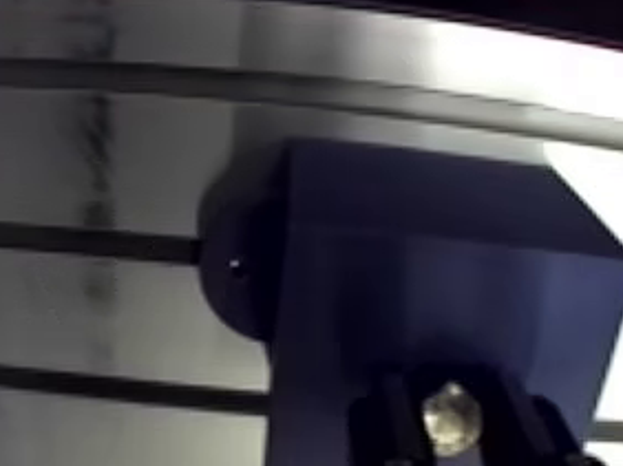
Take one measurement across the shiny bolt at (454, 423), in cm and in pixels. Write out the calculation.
Actual span ≈ 1.4 cm
Endpoints: (440, 390), (466, 449)
Span in pixels = √((466 − 440)² + (449 − 390)²) = 64 px
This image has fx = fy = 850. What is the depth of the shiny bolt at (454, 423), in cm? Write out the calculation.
Depth = focal length × actual span ÷ span in pixels = 850 × 1.4 ÷ 64 = 18.6 cm
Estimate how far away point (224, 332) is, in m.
0.257
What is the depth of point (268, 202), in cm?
23.1
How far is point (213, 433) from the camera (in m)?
0.275
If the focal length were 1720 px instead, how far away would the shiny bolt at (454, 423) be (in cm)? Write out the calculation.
Depth = focal length × actual span ÷ span in pixels = 1720 × 1.4 ÷ 64 = 37.6 cm
